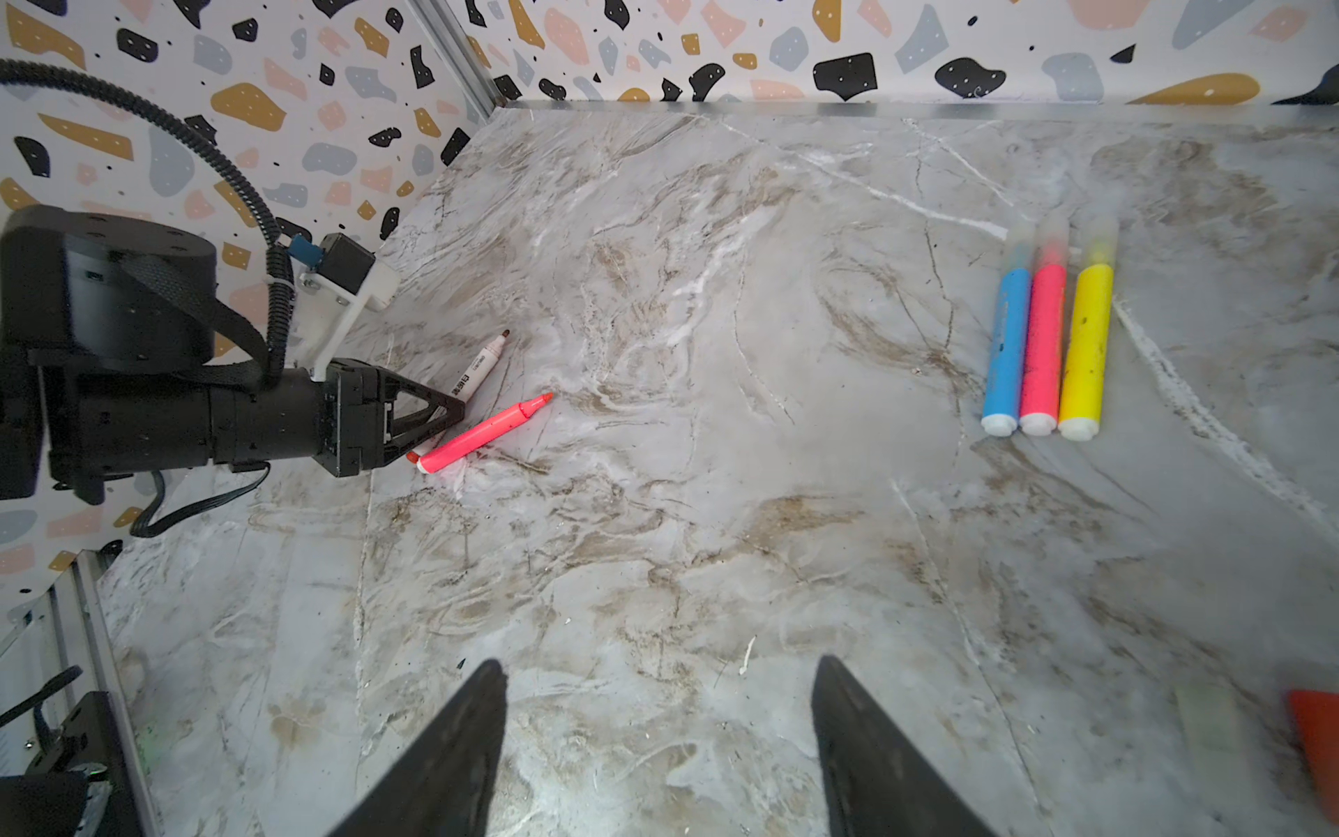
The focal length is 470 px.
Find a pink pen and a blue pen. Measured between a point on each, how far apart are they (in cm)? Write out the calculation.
Pink pen: pixel (513, 416), depth ≈ 36.6 cm
Blue pen: pixel (1015, 286), depth ≈ 26.9 cm
Gap across the image ≈ 32.6 cm
Depth gap = 36.6 - 26.9 = 9.7 cm
Total distance = √(gap across the image² + depth gap²) = √(32.6² + 9.7²) = 34.0 cm
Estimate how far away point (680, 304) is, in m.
0.37
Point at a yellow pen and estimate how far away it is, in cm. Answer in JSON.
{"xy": [1085, 361], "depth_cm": 23.7}
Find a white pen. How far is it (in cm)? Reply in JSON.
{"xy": [490, 353], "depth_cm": 41.7}
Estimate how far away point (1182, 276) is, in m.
0.25
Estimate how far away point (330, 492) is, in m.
0.42
